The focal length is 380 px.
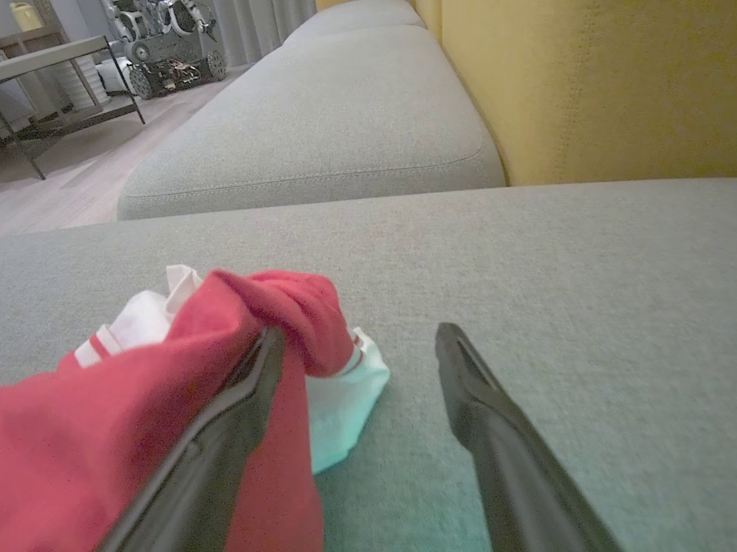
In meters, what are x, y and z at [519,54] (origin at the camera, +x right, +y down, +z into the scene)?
(0.179, -0.263, 0.472)

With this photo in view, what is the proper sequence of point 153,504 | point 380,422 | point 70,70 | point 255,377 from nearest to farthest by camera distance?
point 153,504 → point 255,377 → point 380,422 → point 70,70

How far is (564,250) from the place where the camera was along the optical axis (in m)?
0.240

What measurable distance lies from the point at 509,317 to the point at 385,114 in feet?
1.468

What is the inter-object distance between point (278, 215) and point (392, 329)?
0.186 metres

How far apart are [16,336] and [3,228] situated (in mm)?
1598

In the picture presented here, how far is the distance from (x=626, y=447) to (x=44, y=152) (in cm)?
286.6

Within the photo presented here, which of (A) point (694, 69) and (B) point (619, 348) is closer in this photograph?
(B) point (619, 348)

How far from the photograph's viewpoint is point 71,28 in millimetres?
2937

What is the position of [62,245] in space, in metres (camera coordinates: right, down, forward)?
(-0.290, -0.029, 0.344)

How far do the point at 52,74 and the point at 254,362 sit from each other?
369.3 cm

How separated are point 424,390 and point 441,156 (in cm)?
39.1

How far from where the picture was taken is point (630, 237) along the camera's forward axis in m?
0.247

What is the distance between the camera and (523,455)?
0.222ft

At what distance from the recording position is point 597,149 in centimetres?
40.8

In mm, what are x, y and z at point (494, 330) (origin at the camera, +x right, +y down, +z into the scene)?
(63, 28, 190)

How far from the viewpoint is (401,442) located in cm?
14.9

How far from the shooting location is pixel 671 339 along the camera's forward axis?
177 mm

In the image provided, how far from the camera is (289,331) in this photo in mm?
112

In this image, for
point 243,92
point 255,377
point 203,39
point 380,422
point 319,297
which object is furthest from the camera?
point 203,39

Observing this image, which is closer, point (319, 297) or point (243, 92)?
point (319, 297)

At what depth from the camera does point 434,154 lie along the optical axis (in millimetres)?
494

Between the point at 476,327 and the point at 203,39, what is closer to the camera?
the point at 476,327
